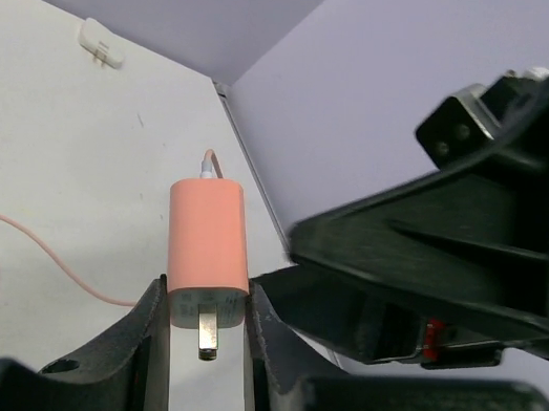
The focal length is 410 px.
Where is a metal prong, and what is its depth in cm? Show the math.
Location: (206, 310)
Opposite edges: (207, 305), (207, 360)
Size in the image = 360 − 305 = 55 px
True size ≈ 1.8 cm
Distance from the camera = focal length × true size / size in the image = 410 × 1.8 / 55 = 13.4 cm
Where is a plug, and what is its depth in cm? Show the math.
Location: (208, 284)
Opposite edges: (168, 259), (246, 259)
Size in the image = 246 − 168 = 78 px
True size ≈ 2.5 cm
Distance from the camera = focal length × true size / size in the image = 410 × 2.5 / 78 = 13.1 cm
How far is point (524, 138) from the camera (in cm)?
14.2
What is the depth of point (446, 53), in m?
0.63
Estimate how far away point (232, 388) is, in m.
0.48
